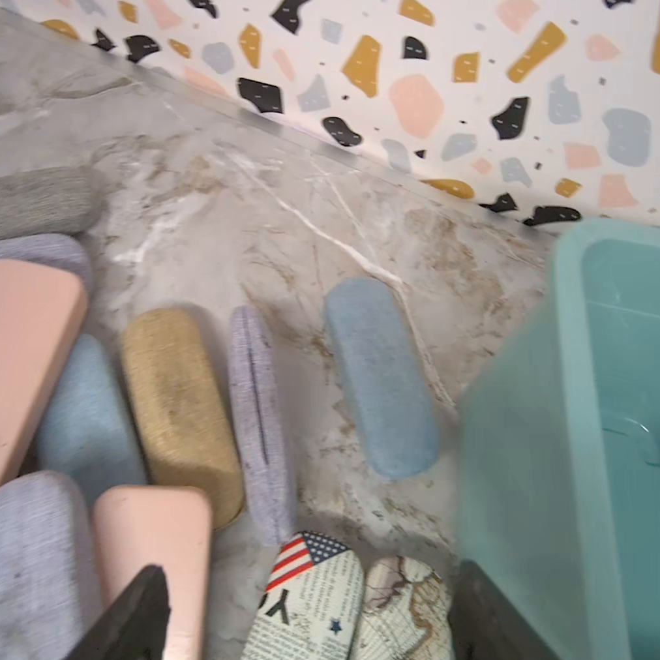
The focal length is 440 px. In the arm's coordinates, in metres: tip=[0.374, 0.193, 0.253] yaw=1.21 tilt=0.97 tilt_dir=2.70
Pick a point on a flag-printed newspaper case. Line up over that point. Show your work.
Flag-printed newspaper case: pixel (303, 632)
Spot straight below the gripper: (273, 594)
Error right in the image ≈ 0.019 m
Error up in the image ≈ -0.019 m
Image right, in the arm's axes = (cos(yaw), sin(yaw)) = (cos(1.21), sin(1.21)) = (0.353, 0.936)
Image up, in the arm's axes = (-sin(yaw), cos(yaw)) = (-0.936, 0.353)
Move = error right · image right + error up · image up = 0.019 · (0.353, 0.936) + (-0.019) · (-0.936, 0.353) = (0.024, 0.011) m
Target = tip + move = (0.374, 0.193) + (0.024, 0.011) = (0.398, 0.204) m
Distance to move = √(0.024² + 0.011²) = 0.026 m
Lined up before moving (within 0.02 m)? 0.026 ≥ 0.02, so no
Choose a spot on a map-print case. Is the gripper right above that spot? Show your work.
Map-print case: pixel (399, 625)
Spot straight below the gripper: (273, 594)
Error right in the image ≈ 0.077 m
Error up in the image ≈ -0.015 m
Image right, in the arm's axes = (cos(yaw), sin(yaw)) = (cos(1.21), sin(1.21)) = (0.353, 0.936)
Image up, in the arm's axes = (-sin(yaw), cos(yaw)) = (-0.936, 0.353)
Move = error right · image right + error up · image up = 0.077 · (0.353, 0.936) + (-0.015) · (-0.936, 0.353) = (0.041, 0.067) m
Target = tip + move = (0.374, 0.193) + (0.041, 0.067) = (0.415, 0.260) m
Distance to move = √(0.041² + 0.067²) = 0.079 m
Lined up (within 0.02 m)? 0.079 ≥ 0.02, so no
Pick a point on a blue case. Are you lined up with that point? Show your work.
Blue case: pixel (379, 380)
Spot straight below the gripper: (273, 594)
Error right in the image ≈ 0.072 m
Error up in the image ≈ 0.133 m
Image right, in the arm's axes = (cos(yaw), sin(yaw)) = (cos(1.21), sin(1.21)) = (0.353, 0.936)
Image up, in the arm's axes = (-sin(yaw), cos(yaw)) = (-0.936, 0.353)
Move = error right · image right + error up · image up = 0.072 · (0.353, 0.936) + 0.133 · (-0.936, 0.353) = (-0.099, 0.114) m
Target = tip + move = (0.374, 0.193) + (-0.099, 0.114) = (0.275, 0.307) m
Distance to move = √((-0.099)² + 0.114²) = 0.151 m
Lined up (within 0.02 m)? 0.151 ≥ 0.02, so no
